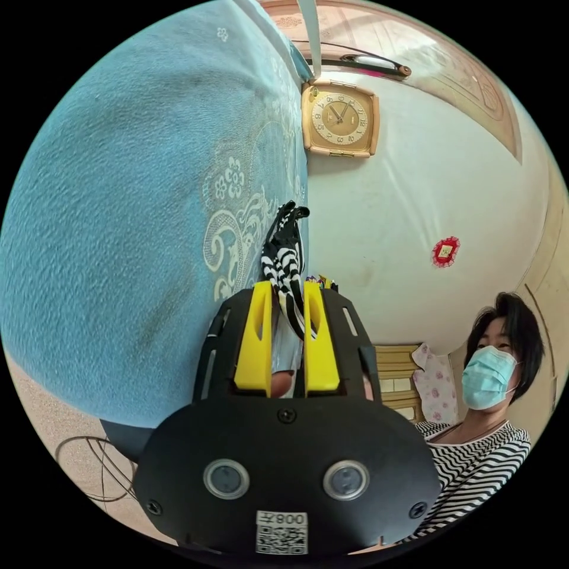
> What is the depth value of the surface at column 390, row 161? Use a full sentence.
The surface at column 390, row 161 is at a depth of 0.73 metres.
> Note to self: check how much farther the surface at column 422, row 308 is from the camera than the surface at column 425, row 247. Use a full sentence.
The distance from the camera to the surface at column 422, row 308 minus the distance to the surface at column 425, row 247 comes out to 0.51 metres.
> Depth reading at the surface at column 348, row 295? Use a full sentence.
In camera coordinates, the surface at column 348, row 295 has a depth of 1.65 metres.
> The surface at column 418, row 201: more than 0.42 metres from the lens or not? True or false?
true
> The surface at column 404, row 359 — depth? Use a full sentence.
The surface at column 404, row 359 is at a depth of 2.03 metres.
